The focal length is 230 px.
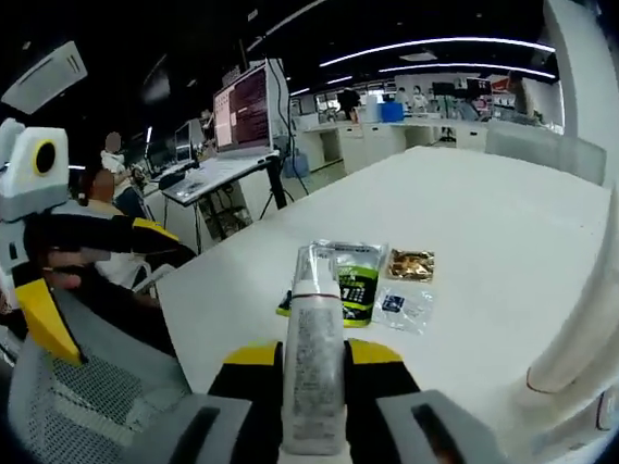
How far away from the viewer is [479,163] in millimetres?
620

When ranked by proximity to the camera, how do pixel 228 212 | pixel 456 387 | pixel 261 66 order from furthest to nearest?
pixel 228 212, pixel 261 66, pixel 456 387

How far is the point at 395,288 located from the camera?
0.833ft

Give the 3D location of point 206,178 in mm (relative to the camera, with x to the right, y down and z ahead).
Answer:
(-248, -129, 500)

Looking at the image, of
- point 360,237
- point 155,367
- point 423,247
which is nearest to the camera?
point 155,367

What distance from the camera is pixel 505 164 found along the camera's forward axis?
0.58 meters

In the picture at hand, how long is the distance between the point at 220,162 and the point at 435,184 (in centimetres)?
61.3

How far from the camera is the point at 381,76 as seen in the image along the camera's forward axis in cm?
450.6

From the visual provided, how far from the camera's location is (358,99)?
3.86m

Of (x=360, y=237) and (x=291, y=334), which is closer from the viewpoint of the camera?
(x=291, y=334)

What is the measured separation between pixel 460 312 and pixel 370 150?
9.006ft

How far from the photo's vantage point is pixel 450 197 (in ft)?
1.42

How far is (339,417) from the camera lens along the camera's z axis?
0.232 feet

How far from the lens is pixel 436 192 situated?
1.525 ft

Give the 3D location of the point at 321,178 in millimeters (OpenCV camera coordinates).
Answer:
(174, -788, 3313)

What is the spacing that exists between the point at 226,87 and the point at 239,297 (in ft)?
2.07

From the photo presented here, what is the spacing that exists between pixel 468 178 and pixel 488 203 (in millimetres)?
173

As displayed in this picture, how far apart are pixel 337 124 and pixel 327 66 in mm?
2600

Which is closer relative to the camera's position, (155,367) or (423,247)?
(155,367)

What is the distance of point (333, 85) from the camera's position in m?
4.86

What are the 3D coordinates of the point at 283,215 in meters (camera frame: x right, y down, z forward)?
(-0.060, -0.038, 0.527)

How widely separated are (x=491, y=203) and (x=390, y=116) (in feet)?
8.43

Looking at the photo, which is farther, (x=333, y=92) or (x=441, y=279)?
(x=333, y=92)
